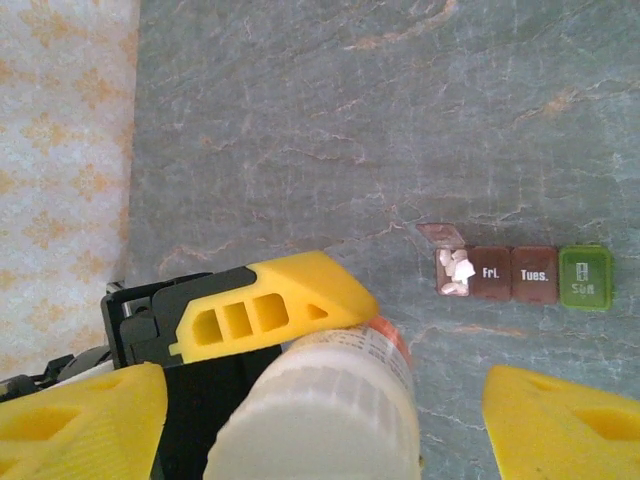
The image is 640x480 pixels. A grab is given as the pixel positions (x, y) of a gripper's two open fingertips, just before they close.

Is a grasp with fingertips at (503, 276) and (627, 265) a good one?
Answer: No

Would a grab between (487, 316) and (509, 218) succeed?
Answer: Yes

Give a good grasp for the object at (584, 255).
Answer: [[515, 229], [516, 311]]

